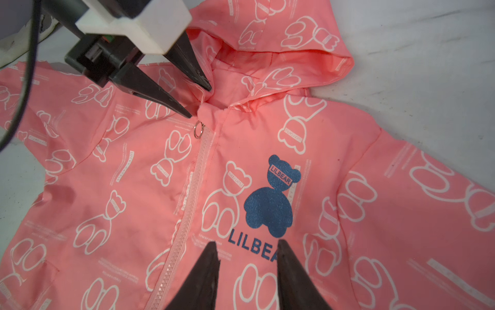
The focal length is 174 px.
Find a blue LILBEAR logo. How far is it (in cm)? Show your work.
Location: (271, 198)
Endpoints: (262, 224), (292, 169)
Size in pixels = sqrt((292 - 262)**2 + (224 - 169)**2) = 63 px
Real size ~ 5.9 cm
Depth = focal length * real size / size in pixels = 174 * 5.9 / 63 = 16.3 cm
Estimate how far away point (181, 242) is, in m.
0.180
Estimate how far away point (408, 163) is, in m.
0.152
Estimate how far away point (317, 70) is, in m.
0.197
